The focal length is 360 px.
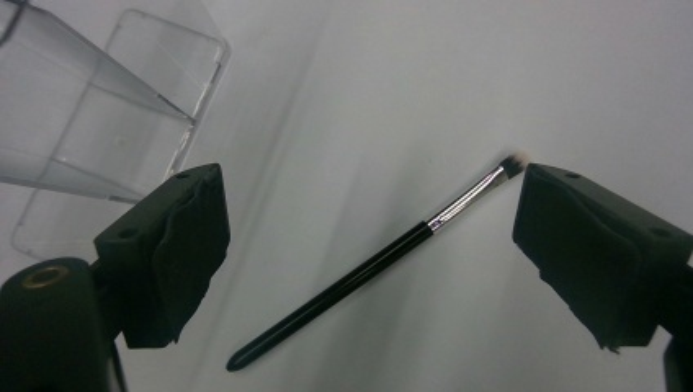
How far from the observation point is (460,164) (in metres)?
0.156

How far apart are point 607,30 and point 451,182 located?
10.2cm

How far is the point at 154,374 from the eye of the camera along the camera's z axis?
14.8 centimetres

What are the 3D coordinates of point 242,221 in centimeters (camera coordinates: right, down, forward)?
(-4.5, 1.2, 15.6)

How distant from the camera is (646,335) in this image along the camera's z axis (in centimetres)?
6.8

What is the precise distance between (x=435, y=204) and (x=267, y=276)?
0.079m

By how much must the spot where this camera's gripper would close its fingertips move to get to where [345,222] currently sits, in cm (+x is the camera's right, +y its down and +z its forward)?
(-1.0, 0.5, 4.2)

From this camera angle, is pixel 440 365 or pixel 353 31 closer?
pixel 440 365

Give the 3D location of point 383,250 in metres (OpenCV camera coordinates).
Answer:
(0.016, 0.024, 0.152)

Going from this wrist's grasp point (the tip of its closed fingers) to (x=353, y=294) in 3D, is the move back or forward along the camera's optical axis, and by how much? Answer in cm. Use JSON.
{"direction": "forward", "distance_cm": 3.8}

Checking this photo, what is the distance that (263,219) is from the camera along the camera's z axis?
15.6 centimetres

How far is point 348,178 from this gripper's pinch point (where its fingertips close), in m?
0.048

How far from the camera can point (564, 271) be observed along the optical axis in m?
0.082

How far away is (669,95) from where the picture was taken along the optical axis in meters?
0.156

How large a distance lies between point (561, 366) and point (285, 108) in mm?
160

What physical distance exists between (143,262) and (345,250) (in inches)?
3.82

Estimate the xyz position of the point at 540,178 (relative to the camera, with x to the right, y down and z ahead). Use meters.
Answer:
(0.049, -0.004, 0.088)

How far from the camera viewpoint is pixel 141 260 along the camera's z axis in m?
0.064

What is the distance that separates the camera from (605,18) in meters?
0.162

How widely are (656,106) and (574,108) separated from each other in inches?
1.39

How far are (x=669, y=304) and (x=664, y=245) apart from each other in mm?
12

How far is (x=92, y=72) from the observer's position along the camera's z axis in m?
0.166

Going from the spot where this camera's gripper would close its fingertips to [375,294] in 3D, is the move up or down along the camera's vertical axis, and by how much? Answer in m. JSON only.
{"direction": "down", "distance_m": 0.036}
